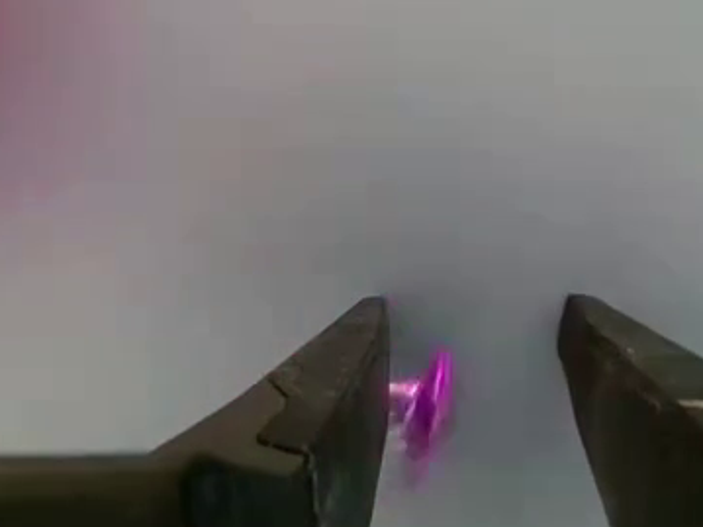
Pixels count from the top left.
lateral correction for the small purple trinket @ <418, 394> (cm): left by 1
